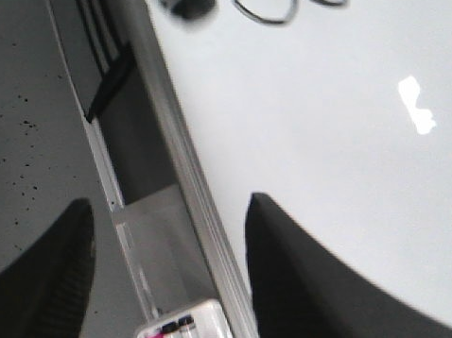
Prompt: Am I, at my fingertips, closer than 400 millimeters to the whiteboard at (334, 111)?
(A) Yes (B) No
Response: A

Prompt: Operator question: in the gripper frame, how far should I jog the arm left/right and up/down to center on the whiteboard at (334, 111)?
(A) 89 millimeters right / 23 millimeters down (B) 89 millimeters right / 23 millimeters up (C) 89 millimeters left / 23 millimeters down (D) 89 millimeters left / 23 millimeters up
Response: A

